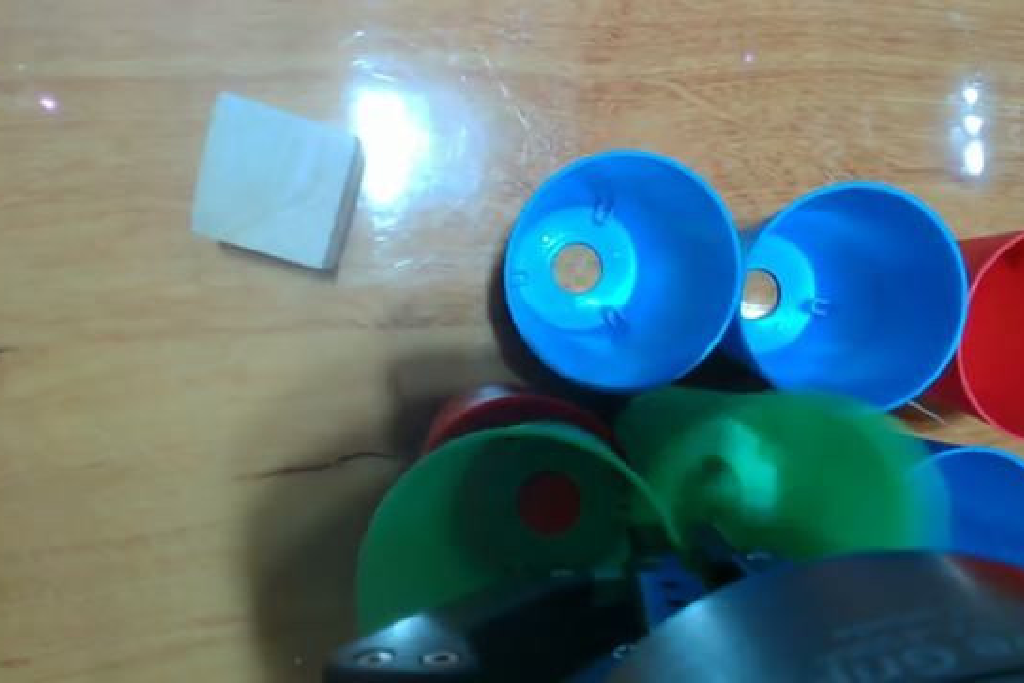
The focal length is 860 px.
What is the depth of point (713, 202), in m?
0.27
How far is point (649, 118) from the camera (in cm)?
35.9
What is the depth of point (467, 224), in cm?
35.4
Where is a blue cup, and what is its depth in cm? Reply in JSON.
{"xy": [622, 334], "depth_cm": 35.6}
